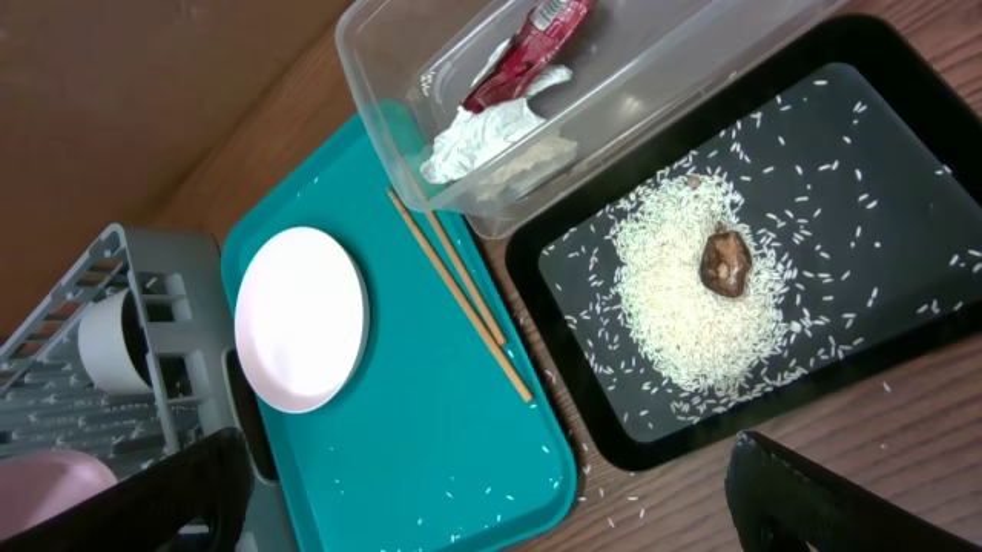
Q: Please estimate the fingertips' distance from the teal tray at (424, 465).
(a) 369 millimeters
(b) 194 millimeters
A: (a)
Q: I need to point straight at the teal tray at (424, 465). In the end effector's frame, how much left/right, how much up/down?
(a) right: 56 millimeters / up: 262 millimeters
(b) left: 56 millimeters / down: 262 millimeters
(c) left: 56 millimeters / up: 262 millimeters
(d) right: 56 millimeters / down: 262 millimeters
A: (b)
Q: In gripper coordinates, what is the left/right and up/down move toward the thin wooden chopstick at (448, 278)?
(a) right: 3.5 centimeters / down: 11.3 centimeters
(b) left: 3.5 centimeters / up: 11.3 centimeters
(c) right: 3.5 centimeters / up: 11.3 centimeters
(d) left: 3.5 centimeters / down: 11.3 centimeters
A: (d)
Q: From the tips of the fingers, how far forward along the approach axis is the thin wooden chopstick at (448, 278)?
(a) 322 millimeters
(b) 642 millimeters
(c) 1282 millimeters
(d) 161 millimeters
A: (a)
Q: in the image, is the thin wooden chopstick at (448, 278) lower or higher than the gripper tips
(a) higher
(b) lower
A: (a)
